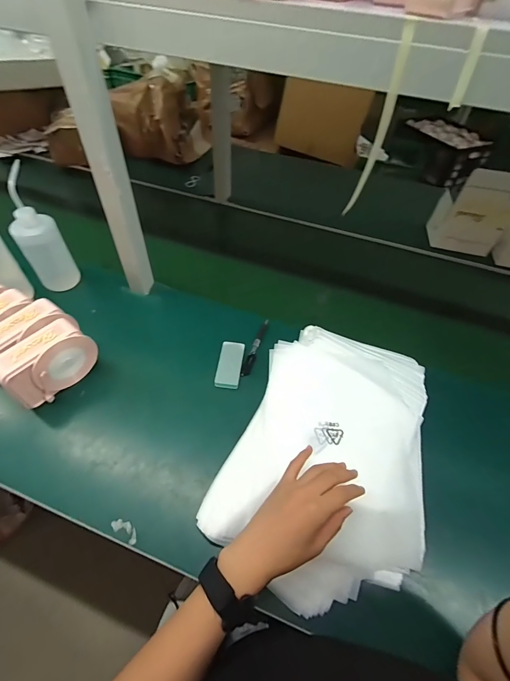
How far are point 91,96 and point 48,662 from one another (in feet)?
4.63

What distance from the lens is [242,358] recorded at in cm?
58.3

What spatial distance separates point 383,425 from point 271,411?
0.17 meters

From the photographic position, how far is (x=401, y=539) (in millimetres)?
397

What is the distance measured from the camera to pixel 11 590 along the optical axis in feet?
3.15

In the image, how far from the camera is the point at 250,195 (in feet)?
4.19

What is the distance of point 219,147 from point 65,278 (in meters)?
0.53

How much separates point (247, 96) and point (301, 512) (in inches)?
66.31

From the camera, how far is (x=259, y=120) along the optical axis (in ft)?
4.88

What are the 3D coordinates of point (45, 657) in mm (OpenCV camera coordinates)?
(-613, 928, 922)

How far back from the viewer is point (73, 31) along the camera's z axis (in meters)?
0.37

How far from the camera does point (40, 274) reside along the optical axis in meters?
0.64

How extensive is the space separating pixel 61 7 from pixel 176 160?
0.71 metres

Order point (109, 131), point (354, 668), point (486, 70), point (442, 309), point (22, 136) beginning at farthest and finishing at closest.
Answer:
point (22, 136)
point (442, 309)
point (486, 70)
point (109, 131)
point (354, 668)

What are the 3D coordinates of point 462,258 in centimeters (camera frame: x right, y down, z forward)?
(55.8, -21.9, 84.5)

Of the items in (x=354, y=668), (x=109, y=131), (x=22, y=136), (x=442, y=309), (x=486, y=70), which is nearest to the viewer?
(x=354, y=668)

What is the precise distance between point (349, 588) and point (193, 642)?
206mm

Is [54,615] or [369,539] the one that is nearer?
[369,539]

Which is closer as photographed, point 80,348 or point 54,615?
point 80,348

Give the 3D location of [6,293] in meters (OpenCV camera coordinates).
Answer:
(-0.426, -0.079, 0.539)

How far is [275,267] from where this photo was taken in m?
0.80

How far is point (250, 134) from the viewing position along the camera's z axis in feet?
5.05

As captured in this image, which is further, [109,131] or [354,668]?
[109,131]
